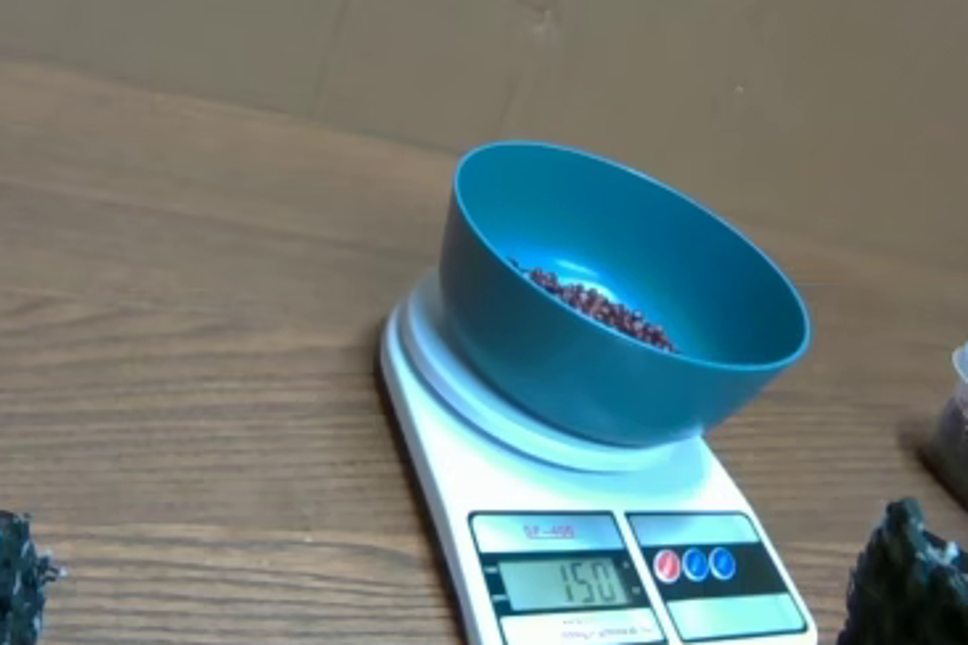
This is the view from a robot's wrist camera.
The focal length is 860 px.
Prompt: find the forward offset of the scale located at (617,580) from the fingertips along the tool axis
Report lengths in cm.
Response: 17

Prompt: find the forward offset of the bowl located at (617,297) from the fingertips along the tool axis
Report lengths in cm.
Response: 33

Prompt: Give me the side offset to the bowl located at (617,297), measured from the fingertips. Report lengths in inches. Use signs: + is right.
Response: 3

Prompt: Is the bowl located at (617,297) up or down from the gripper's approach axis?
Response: down

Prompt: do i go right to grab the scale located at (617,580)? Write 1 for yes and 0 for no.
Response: 1

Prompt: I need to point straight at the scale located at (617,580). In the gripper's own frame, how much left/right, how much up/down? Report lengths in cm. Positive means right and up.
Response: [6, -18]

